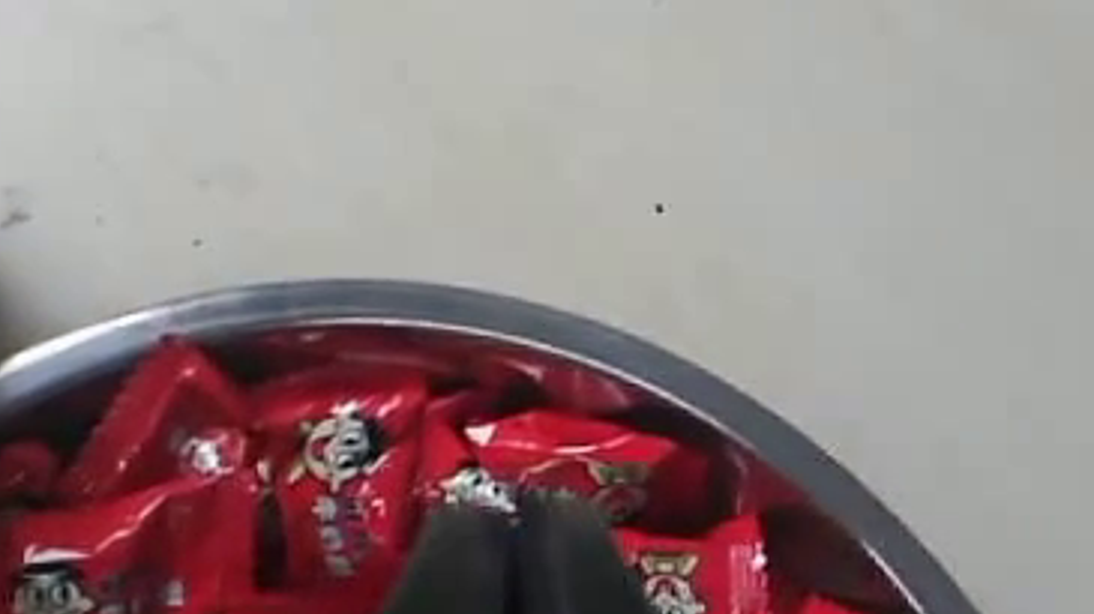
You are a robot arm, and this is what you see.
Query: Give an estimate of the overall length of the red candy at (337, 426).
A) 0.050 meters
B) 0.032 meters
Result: B
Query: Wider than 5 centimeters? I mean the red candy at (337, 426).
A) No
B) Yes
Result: A
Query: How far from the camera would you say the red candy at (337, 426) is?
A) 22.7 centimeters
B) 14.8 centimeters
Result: A
